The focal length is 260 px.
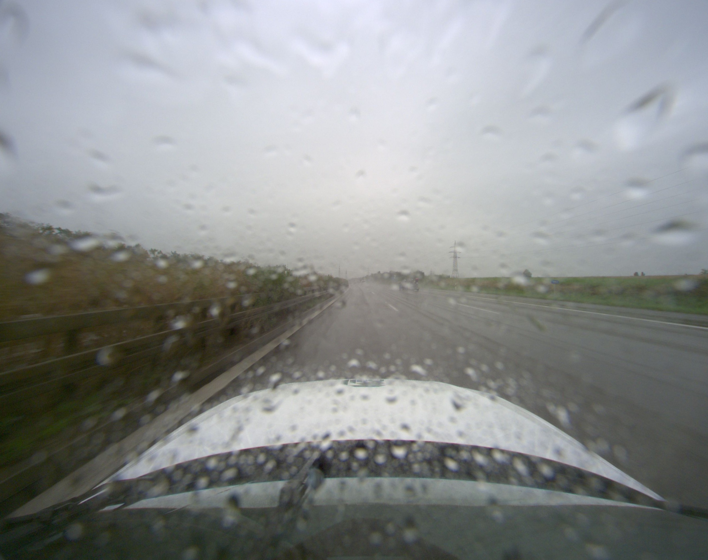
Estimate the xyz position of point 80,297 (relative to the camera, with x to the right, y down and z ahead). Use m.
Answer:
(-3.64, 0.25, 3.46)

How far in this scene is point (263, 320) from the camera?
25.3 feet

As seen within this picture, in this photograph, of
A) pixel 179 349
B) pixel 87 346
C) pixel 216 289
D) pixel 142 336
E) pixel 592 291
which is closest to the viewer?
pixel 87 346

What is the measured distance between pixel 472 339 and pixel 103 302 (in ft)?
24.4

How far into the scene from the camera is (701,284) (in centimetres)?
1347

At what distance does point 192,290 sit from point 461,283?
146 feet

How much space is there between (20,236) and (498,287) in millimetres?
36255

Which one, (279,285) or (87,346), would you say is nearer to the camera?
(87,346)

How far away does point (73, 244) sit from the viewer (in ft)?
11.1

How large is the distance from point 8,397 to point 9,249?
1.44 m

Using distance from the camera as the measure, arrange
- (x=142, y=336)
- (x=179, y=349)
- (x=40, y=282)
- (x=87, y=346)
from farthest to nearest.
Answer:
(x=179, y=349) > (x=142, y=336) > (x=87, y=346) > (x=40, y=282)

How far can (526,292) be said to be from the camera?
84.0 ft

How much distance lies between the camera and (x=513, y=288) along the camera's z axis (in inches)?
1156

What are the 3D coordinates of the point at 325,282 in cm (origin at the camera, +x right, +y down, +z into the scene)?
(-346, 40, 2711)

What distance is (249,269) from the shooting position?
8.21 m

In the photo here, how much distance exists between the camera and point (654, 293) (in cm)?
1515

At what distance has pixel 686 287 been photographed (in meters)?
14.2

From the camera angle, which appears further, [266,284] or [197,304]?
[266,284]

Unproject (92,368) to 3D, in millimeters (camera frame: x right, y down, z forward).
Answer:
(-3118, 1036, 3096)

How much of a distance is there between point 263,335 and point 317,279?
51.0 feet

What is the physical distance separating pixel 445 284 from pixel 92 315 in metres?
53.6

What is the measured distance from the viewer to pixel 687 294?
13.8 metres

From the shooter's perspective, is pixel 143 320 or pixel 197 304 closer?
pixel 143 320
